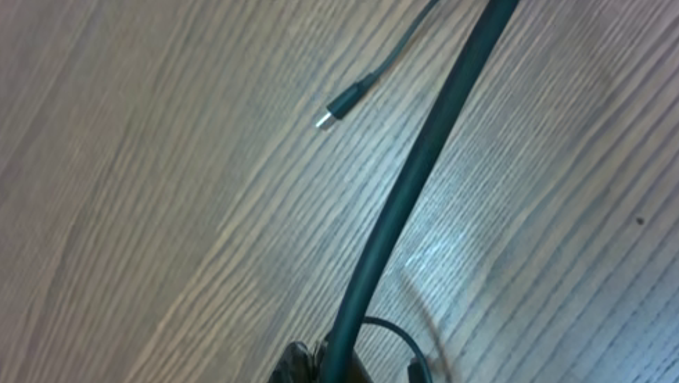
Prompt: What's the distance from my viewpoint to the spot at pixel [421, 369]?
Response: roughly 0.287 m

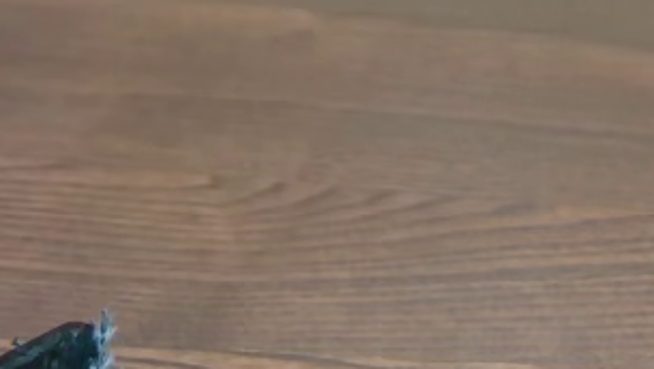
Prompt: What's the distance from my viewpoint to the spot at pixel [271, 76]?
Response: roughly 0.512 m

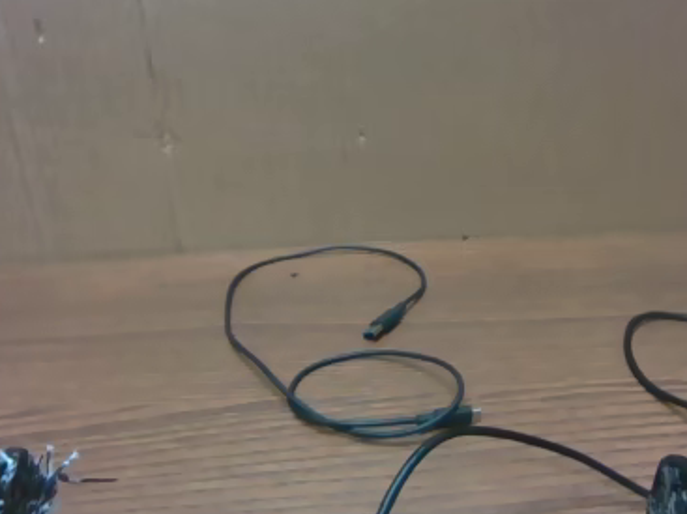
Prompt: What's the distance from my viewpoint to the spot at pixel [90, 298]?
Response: roughly 0.563 m

